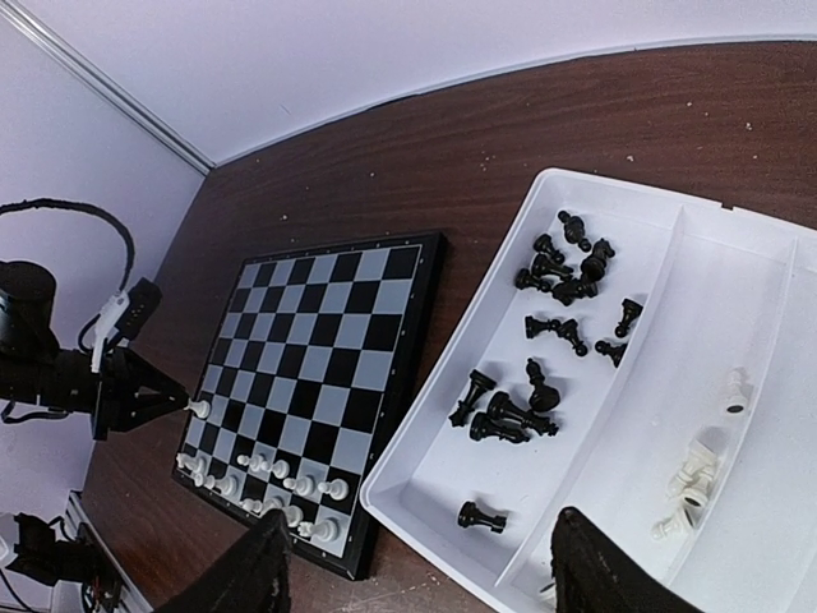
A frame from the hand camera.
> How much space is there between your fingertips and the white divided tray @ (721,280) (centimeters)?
About 25.3 centimeters
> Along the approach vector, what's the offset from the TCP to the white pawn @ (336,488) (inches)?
About 6.0 inches
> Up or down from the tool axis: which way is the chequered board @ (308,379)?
Down
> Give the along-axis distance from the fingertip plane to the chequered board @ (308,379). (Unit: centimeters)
About 24.4 centimeters
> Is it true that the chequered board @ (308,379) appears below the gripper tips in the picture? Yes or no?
No
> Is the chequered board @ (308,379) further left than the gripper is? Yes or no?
Yes
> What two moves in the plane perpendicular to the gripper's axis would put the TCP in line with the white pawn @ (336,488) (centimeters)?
Left by 5.9 centimeters, then down by 15.4 centimeters
